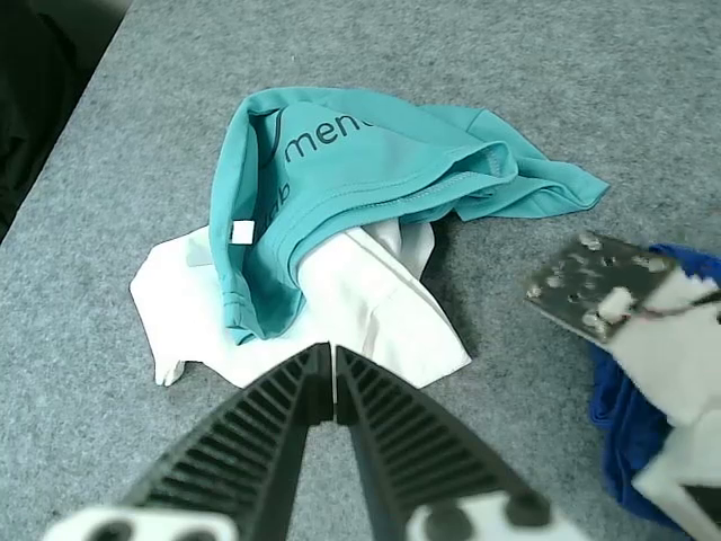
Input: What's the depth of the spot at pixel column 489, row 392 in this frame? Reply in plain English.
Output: Looking through the camera, the spot at pixel column 489, row 392 is about 303 mm away.
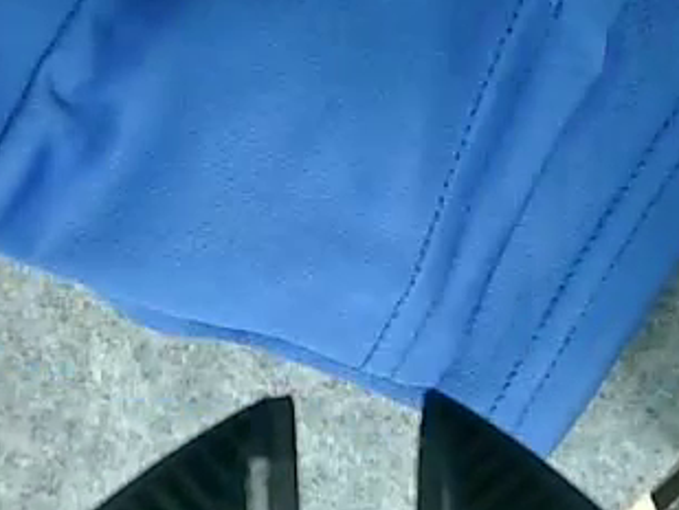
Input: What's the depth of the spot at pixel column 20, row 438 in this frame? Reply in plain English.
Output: Looking through the camera, the spot at pixel column 20, row 438 is about 211 mm away.
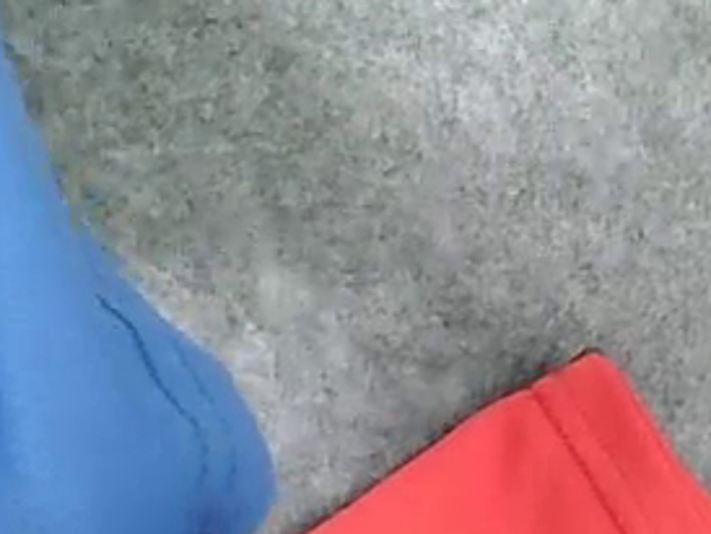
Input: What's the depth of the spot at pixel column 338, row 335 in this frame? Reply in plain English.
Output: Looking through the camera, the spot at pixel column 338, row 335 is about 294 mm away.
